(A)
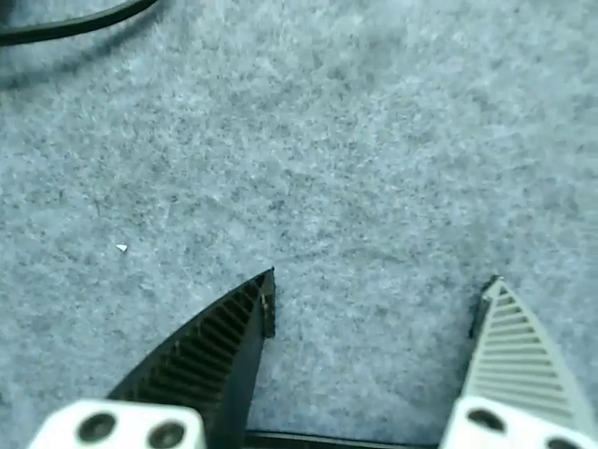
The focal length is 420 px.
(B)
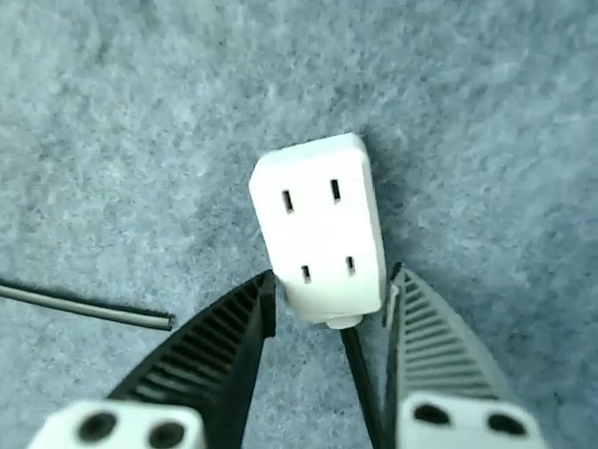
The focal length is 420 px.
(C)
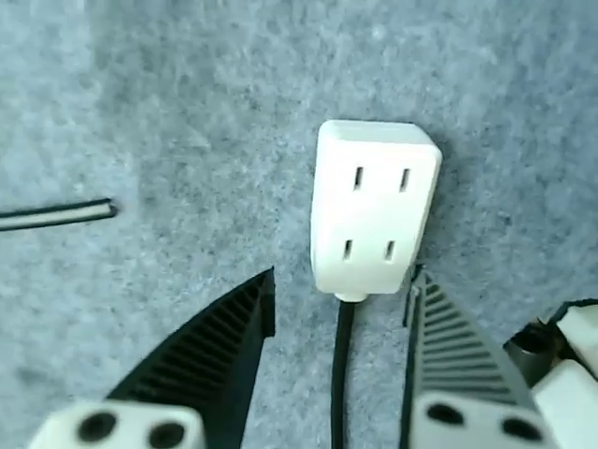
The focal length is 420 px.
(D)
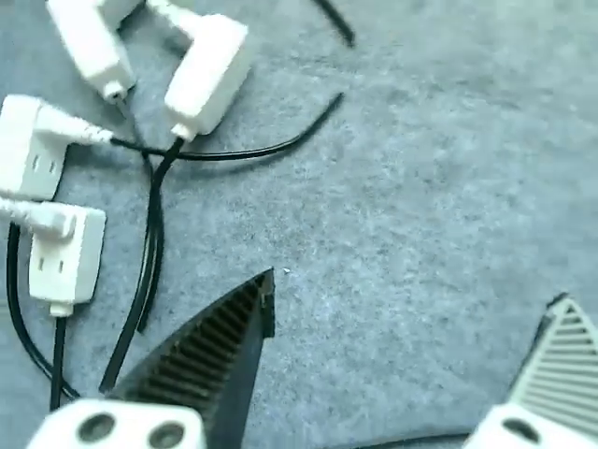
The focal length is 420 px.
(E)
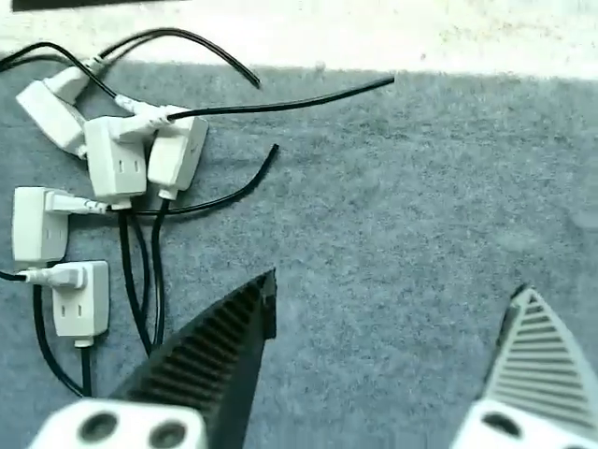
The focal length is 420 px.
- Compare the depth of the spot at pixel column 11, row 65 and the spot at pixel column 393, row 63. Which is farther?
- It would be the spot at pixel column 11, row 65.
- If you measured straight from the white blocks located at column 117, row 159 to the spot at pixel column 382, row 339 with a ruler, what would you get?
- They're about 195 mm apart.
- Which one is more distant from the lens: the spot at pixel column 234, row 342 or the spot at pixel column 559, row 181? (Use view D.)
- My answer is the spot at pixel column 559, row 181.
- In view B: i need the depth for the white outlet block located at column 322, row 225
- Maybe 111 mm.
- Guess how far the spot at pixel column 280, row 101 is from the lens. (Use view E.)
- Roughly 274 mm.
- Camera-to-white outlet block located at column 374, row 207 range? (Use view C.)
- Maybe 112 mm.
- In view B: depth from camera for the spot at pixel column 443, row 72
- I'd say 111 mm.
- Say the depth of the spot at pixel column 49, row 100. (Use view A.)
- 126 mm or so.
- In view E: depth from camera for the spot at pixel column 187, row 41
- Approximately 286 mm.
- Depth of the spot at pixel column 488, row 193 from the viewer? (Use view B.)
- Estimated at 120 mm.
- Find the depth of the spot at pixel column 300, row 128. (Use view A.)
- Its depth is about 118 mm.
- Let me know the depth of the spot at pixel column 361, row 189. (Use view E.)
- 263 mm.
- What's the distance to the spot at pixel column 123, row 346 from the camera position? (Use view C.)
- The depth is 152 mm.
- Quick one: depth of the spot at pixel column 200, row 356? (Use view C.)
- It's 94 mm away.
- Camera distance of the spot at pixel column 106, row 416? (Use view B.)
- Its depth is about 75 mm.
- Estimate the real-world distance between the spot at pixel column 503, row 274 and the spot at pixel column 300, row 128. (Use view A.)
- I'd say 68 mm.
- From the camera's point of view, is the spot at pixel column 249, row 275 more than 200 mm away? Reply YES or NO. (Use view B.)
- NO
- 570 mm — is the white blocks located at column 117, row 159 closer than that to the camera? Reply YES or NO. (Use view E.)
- YES
